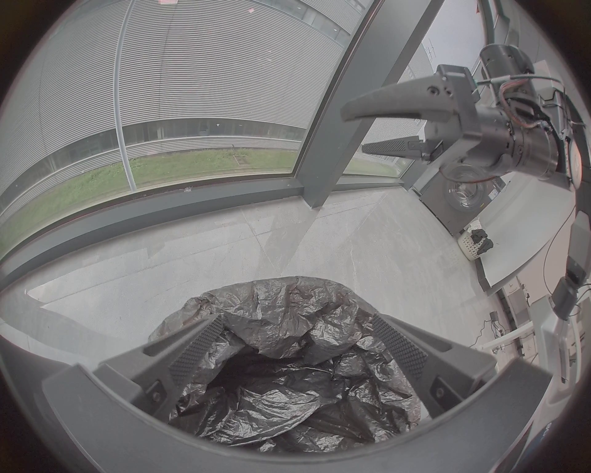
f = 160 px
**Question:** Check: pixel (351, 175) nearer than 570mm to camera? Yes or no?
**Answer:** No.

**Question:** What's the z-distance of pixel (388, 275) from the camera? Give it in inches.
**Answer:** 20.6in.

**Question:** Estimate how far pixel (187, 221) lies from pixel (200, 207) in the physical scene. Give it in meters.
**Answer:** 0.050m.

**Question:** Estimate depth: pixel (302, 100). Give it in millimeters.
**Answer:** 364mm.

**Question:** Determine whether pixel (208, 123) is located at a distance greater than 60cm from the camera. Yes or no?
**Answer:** No.

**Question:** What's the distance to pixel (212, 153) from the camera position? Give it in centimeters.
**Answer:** 35.5cm.

